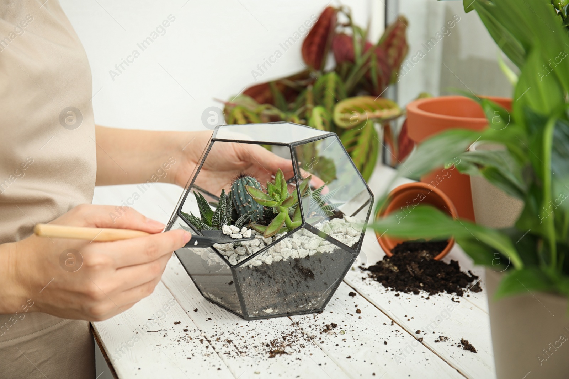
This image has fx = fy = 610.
What's the camera's distance to pixel (485, 76) in centimeters? -> roughly 97.9 cm
Which is closest to the camera between the terracotta pot at (440, 122) and pixel (476, 44)? -> the terracotta pot at (440, 122)
The pile of soil: less than 100 cm from camera? -> yes
What's the distance between pixel (442, 312) and pixel (485, 76) in centimeters? -> roughly 49.3 cm
